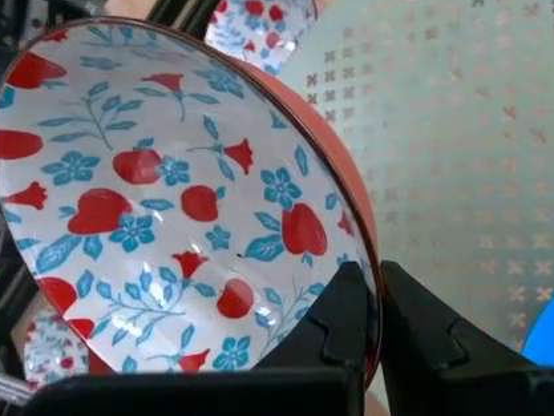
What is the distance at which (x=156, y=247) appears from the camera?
0.164 m

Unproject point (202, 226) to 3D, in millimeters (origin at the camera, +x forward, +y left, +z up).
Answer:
(161, 26, -7)

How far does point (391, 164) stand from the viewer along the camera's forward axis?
210 millimetres

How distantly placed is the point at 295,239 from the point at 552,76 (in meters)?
0.133

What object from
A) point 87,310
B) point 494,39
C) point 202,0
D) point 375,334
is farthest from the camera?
point 202,0

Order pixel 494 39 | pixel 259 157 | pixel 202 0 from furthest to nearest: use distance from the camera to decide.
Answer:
pixel 202 0 → pixel 494 39 → pixel 259 157

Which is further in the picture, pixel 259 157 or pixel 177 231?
pixel 177 231

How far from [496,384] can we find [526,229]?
0.516 ft

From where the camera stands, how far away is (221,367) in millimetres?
154

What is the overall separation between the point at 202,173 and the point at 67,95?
0.047 metres

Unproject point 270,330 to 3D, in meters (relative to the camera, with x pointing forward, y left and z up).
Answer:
(0.154, 0.002, -0.043)

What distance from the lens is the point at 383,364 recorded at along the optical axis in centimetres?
8.8

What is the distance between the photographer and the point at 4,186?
15.3 centimetres

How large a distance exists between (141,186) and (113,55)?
1.97 inches

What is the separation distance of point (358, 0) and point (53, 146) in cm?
16.8

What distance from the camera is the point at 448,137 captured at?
7.65 inches

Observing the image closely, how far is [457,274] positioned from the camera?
18.7 centimetres

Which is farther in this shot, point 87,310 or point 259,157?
point 87,310

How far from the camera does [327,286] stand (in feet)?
0.288

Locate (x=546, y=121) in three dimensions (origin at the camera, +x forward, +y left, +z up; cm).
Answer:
(17.0, -11.5, 3.7)

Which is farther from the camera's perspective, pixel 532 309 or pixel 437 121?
pixel 437 121

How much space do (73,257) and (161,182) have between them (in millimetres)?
40

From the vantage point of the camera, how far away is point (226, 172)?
148mm
